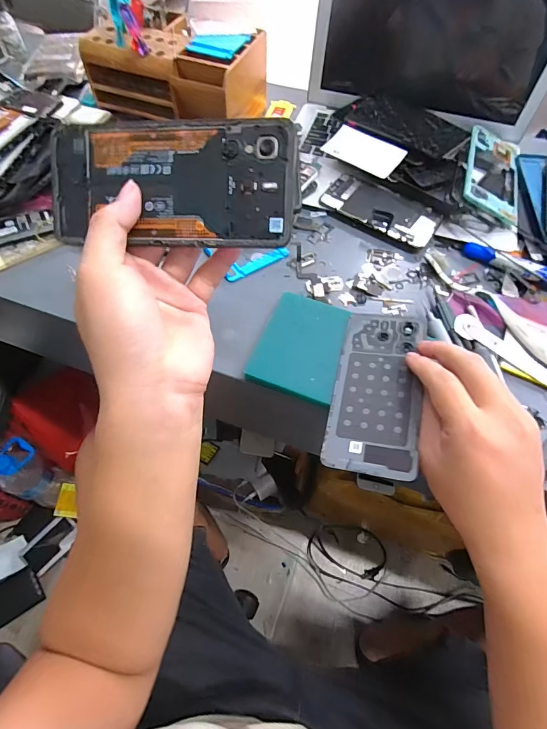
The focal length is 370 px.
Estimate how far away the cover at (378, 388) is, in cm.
32.9
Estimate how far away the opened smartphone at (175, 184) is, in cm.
23.8
